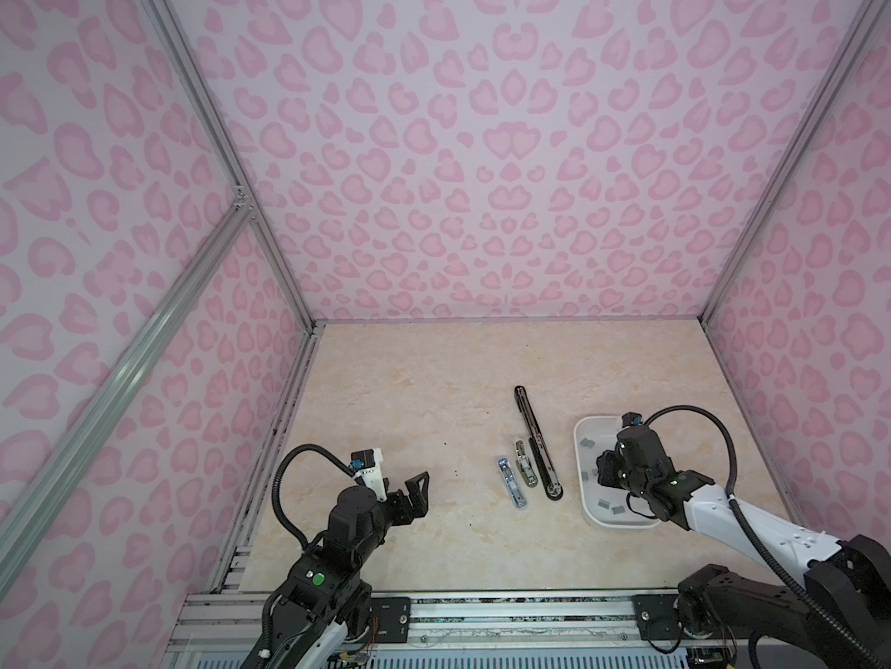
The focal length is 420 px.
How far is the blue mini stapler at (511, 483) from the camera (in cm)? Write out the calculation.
Real size ≈ 11.7 cm
Edge pixels: (500, 457), (522, 509)
Size in the image = √((522 - 500)² + (509 - 457)²) = 56 px
Distance from the camera = focal length · real size / size in the image = 420 · 11.7 / 56 = 87.8 cm
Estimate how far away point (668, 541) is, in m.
0.844
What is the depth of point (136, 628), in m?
0.673
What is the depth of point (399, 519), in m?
0.721
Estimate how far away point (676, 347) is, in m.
1.183
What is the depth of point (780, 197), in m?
0.940
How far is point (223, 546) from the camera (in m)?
0.882
